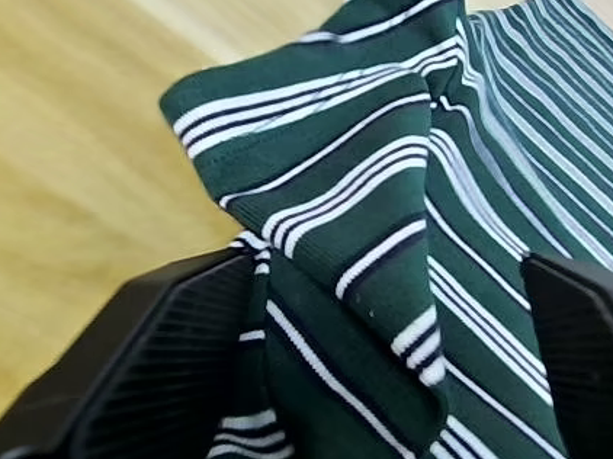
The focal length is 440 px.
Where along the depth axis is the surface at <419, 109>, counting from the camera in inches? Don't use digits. Five inches
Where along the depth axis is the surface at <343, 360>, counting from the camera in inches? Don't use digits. Three inches
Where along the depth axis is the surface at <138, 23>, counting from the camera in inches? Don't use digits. Five inches
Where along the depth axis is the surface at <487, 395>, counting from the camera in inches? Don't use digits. Four inches
